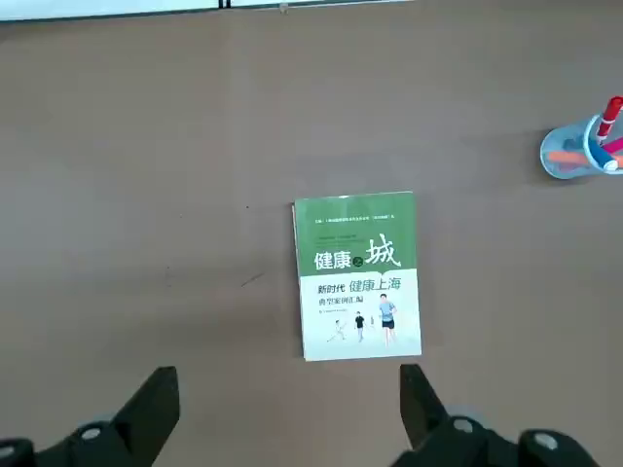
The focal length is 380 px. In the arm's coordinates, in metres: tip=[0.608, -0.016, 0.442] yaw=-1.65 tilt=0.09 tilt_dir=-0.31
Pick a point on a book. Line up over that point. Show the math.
Book: pixel (355, 240)
Spot straight below the gripper: (302, 266)
Gap right in the picture ≈ 0.077 m
Gap up in the picture ≈ 0.036 m
Picture right, in the arm's axes = (cos(yaw), sin(yaw)) = (cos(-1.65), sin(-1.65)) = (-0.079, -0.997)
Picture up, in the arm's axes = (-sin(yaw), cos(yaw)) = (0.997, -0.079)
Move = gap right * picture right + gap up * picture up = 0.077 * (-0.079, -0.997) + 0.036 * (0.997, -0.079) = (0.030, -0.080) m
Target = tip + move = (0.608, -0.016) + (0.030, -0.080) = (0.638, -0.096) m
Length of the move = sqrt(0.030^2 + (-0.080)^2) = 0.085 m
Already lined up (within 0.02 m)? 0.085 >= 0.02, so no
